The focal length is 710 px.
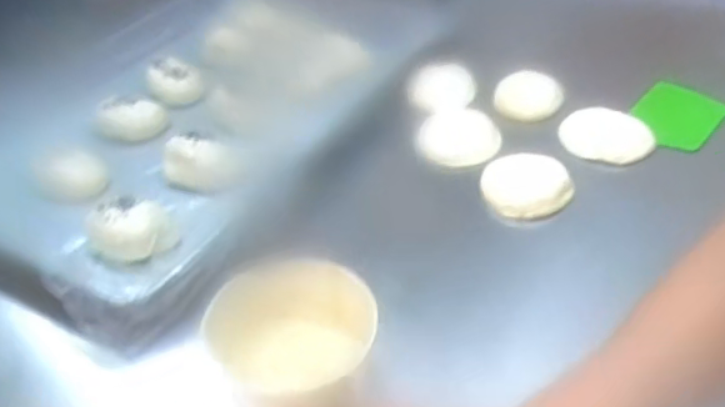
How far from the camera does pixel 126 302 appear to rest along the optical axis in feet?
1.933

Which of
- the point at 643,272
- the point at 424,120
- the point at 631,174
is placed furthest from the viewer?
the point at 424,120

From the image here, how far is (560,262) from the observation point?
0.680 metres

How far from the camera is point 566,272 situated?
676 millimetres

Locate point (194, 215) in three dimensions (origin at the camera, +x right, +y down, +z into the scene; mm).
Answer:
(-175, 12, 737)

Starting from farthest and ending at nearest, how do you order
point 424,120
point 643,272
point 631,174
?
point 424,120 > point 631,174 > point 643,272

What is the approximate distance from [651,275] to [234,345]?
1.281 ft

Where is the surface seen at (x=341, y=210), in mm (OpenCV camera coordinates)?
(-20, 7, 694)

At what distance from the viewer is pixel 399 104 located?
2.652 ft

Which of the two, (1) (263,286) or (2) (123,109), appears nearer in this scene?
(1) (263,286)

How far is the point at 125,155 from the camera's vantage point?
2.723 feet

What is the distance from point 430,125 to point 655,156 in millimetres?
242

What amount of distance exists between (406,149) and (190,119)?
0.998ft

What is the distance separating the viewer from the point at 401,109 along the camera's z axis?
0.804 m

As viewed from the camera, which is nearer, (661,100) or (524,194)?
(524,194)

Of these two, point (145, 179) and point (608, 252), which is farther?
point (145, 179)

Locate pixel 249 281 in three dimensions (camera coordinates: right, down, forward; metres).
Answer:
(-0.087, 0.060, 0.544)

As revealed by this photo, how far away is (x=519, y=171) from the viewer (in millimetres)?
728

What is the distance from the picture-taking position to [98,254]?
69.4 centimetres

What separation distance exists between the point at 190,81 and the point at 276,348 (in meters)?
0.495

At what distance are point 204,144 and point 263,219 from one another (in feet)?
0.443

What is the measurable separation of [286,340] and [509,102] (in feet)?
1.385

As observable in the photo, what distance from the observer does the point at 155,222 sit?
671 millimetres
